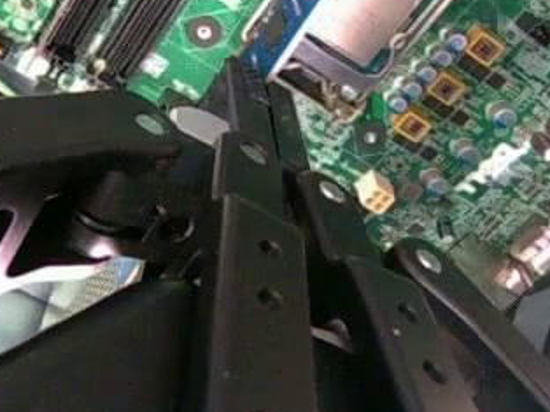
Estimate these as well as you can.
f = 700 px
The segment joining the surface at (515, 263) and the surface at (267, 272) has a length of 23 centimeters.
In this image, the depth of the surface at (303, 111) is roughly 26 centimeters.
In this image, the depth of the surface at (163, 398) is roughly 7 centimeters.
Along the camera's viewing axis, the surface at (454, 92) is 25 centimeters out.
Relative to the camera, the surface at (121, 186) sits at a depth of 11 centimeters.
From the surface at (121, 186) to the surface at (303, 111) it is 16 centimeters.
The camera sees the surface at (267, 272) at a depth of 9 centimeters.
Relative to the camera, the surface at (480, 321) sits at a depth of 12 centimeters.
